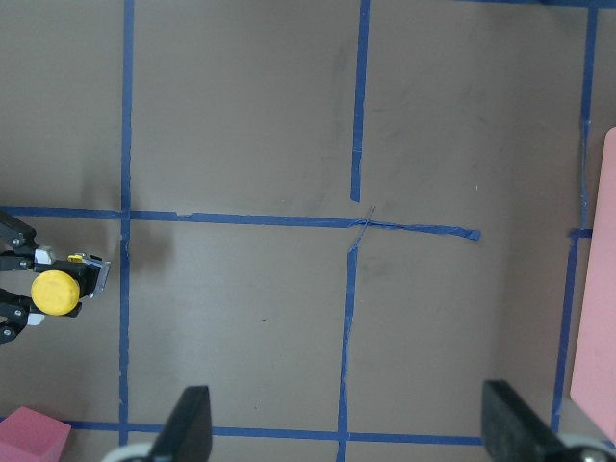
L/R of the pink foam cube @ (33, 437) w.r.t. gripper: Left
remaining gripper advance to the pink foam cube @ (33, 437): 27.5 cm
